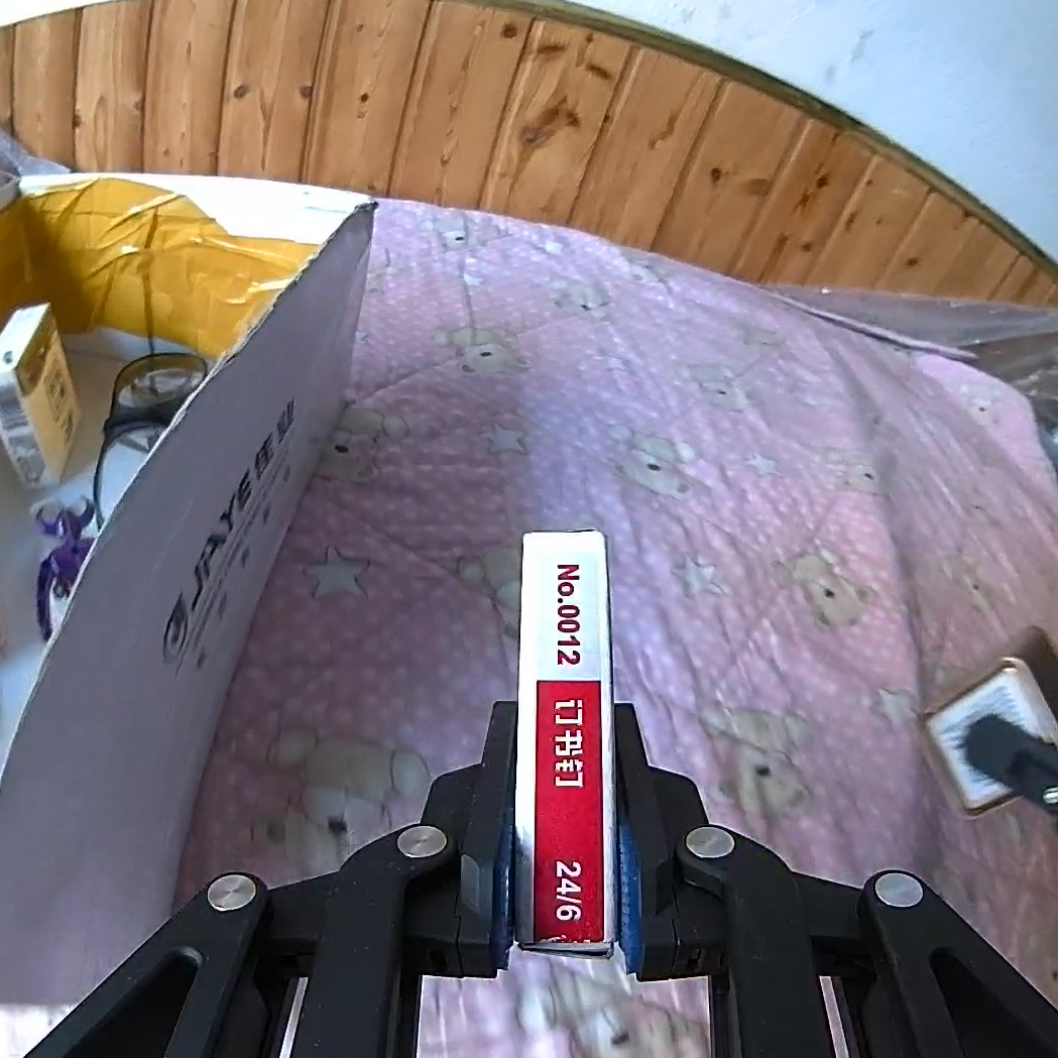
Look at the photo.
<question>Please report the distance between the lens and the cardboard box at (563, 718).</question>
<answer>roughly 0.092 m</answer>
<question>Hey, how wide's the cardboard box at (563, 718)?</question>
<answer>roughly 0.014 m</answer>
